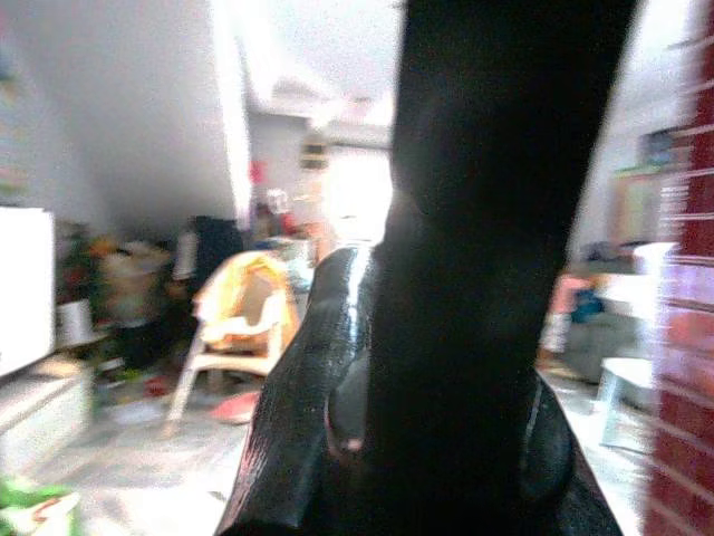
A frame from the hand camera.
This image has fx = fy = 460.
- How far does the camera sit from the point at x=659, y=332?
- About 56.3 centimeters.
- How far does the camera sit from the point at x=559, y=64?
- About 4.9 centimeters.
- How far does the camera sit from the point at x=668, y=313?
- About 55.2 centimeters.
